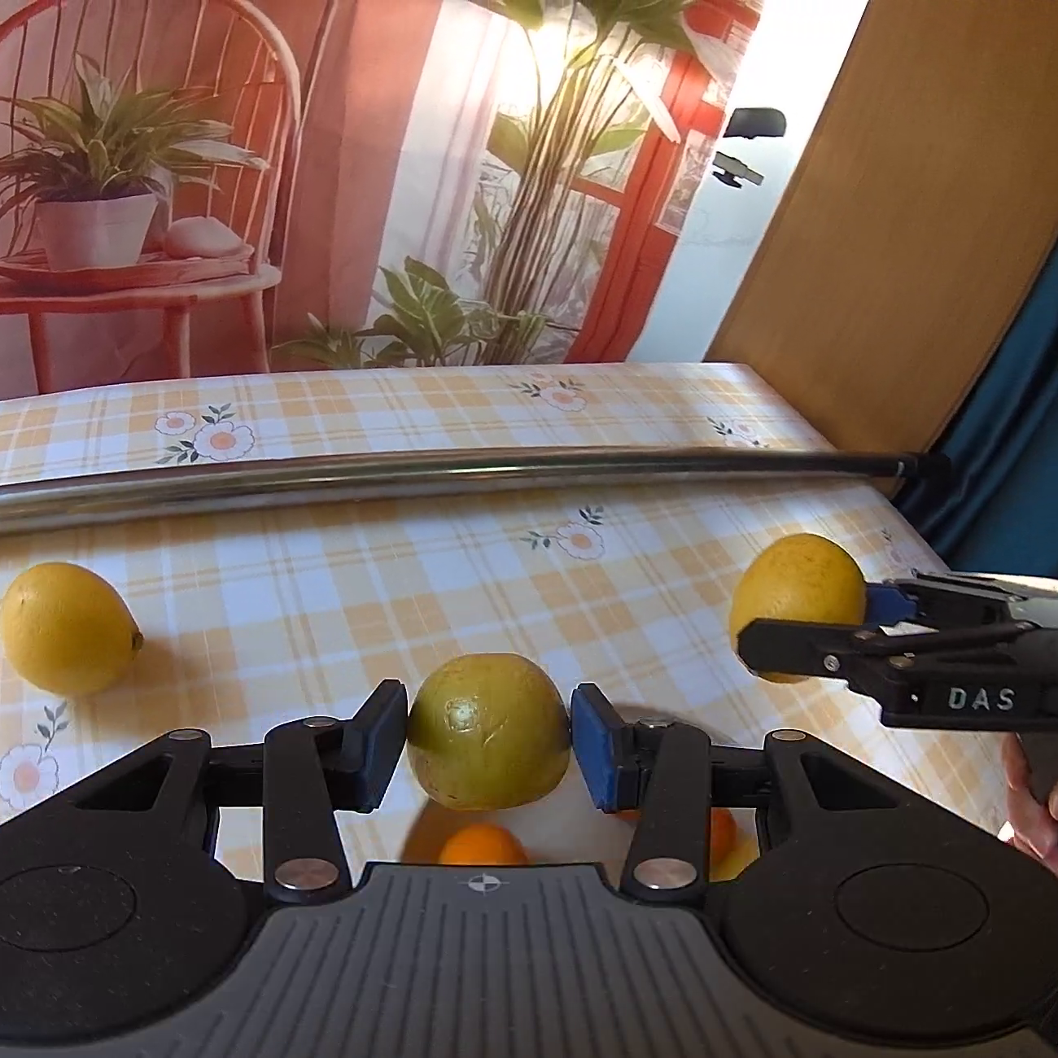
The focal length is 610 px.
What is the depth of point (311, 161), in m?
0.531
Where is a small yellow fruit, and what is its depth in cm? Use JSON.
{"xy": [802, 578], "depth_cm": 20.7}
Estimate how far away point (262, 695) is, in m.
0.250
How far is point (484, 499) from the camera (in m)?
0.374
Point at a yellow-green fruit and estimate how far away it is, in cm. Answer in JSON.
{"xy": [489, 721], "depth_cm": 13.6}
